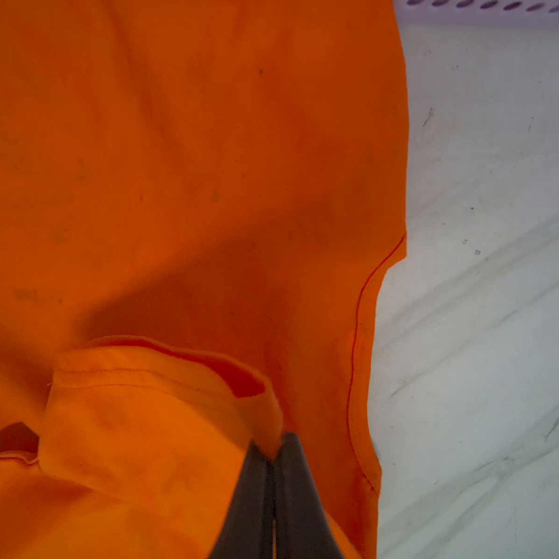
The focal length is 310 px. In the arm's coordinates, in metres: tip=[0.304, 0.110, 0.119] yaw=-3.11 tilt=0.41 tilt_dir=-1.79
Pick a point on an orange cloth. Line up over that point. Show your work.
Orange cloth: pixel (113, 167)
Spot straight below the gripper: (255, 348)
Offset right in the image ~ -0.081 m
Offset up in the image ~ 0.100 m
Image right, in the arm's axes = (cos(yaw), sin(yaw)) = (cos(-3.11), sin(-3.11)) = (-1.000, -0.032)
Image up, in the arm's axes = (-sin(yaw), cos(yaw)) = (0.032, -1.000)
Move = offset right * image right + offset up * image up = -0.081 * (-1.000, -0.032) + 0.100 * (0.032, -1.000) = (0.084, -0.097) m
Target = tip + move = (0.304, 0.110) + (0.084, -0.097) = (0.388, 0.013) m
Distance to move = sqrt(0.084**2 + (-0.097)**2) = 0.128 m
Lined up to begin with (within 0.02 m)? 0.128 >= 0.02, so no
